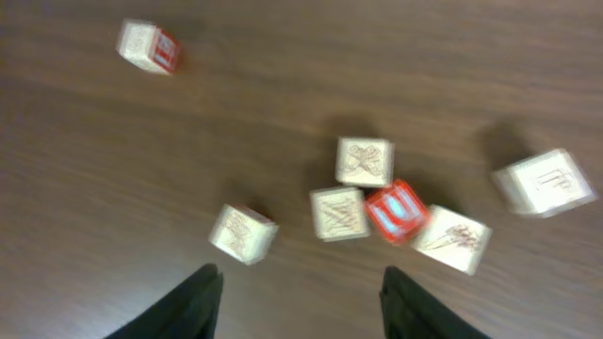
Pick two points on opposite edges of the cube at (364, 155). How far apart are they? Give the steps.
True size ~ 3.1 cm
Edge pixels: (363, 185), (365, 138)
Apparent size = sqrt((365 - 363)**2 + (185 - 138)**2) = 47 px
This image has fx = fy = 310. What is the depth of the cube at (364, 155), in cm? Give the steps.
Depth = focal length * true size / apparent size = 310 * 3.1 / 47 = 20.4 cm
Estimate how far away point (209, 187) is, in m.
0.260
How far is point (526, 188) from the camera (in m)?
0.179
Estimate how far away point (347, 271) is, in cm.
22.5
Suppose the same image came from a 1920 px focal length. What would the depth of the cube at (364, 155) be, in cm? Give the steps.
Depth = focal length * true size / apparent size = 1920 * 3.1 / 47 = 126.6 cm
